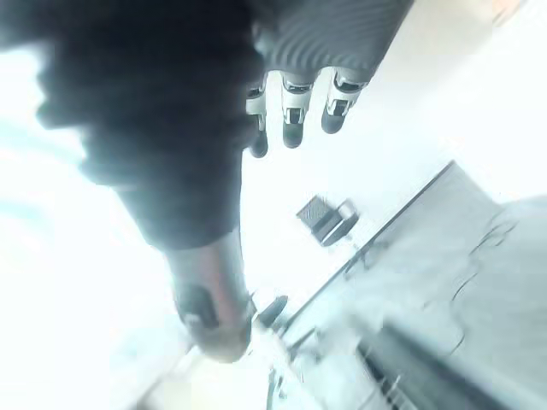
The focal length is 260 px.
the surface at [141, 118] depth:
0.047 metres.
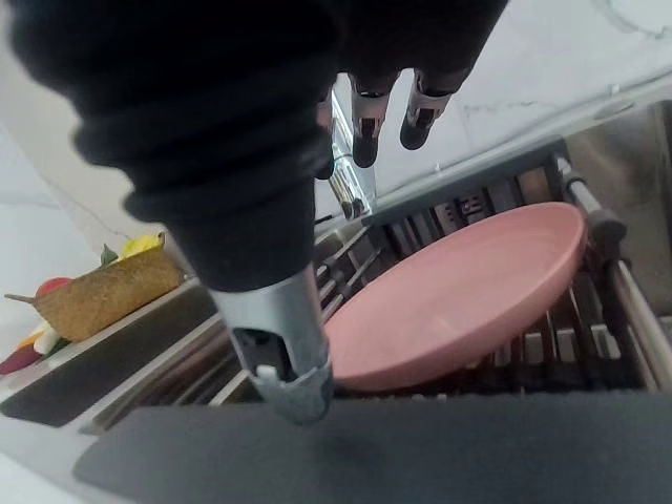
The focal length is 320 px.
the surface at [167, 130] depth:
0.043 metres.
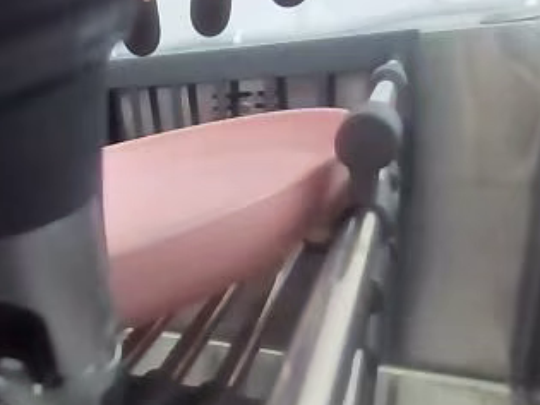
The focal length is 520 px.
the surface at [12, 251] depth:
0.056 metres.
